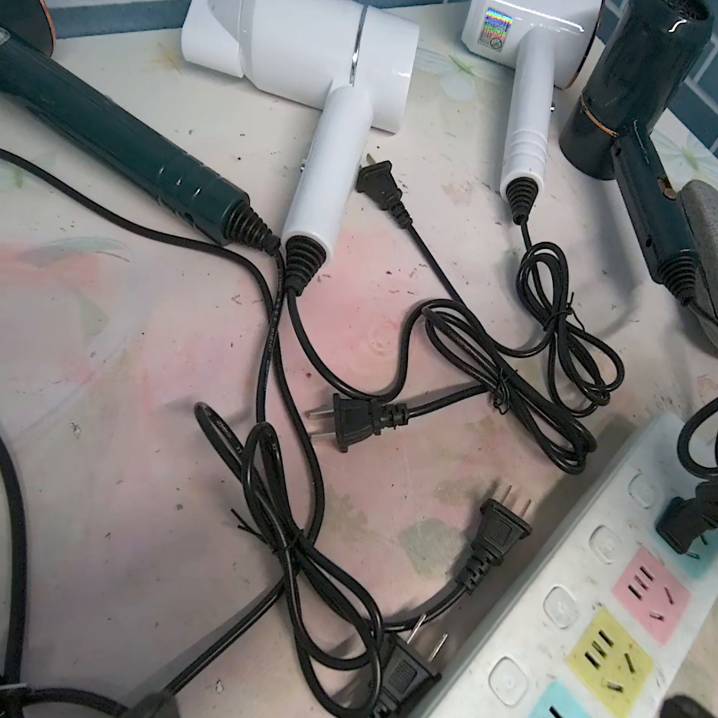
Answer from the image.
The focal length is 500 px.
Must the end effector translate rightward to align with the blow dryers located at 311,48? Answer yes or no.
No.
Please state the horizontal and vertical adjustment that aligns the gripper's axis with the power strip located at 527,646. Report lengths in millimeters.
Move 47 millimeters right and 98 millimeters down.
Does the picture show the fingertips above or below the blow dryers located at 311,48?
The fingertips appear below the blow dryers located at 311,48 in the picture.
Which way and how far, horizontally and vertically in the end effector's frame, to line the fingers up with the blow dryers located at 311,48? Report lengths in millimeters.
The gripper should go 72 millimeters left and 139 millimeters up.
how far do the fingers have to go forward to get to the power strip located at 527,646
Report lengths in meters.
0.092 meters forward.
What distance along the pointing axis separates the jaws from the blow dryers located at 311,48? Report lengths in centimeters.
Approx. 33.1 centimeters.
